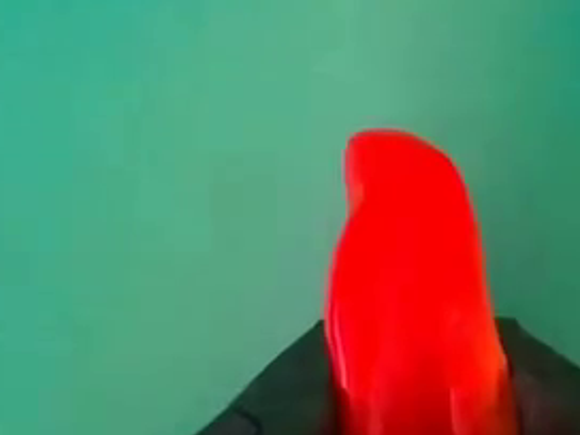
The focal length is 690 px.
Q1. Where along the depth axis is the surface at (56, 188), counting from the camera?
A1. 0.143 meters

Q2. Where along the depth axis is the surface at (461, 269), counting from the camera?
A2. 0.096 meters

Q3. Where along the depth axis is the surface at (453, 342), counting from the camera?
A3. 0.087 meters

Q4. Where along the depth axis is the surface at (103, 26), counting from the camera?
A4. 0.150 meters

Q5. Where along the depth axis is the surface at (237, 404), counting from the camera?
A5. 0.076 meters

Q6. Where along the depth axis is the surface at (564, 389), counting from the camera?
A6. 0.077 meters

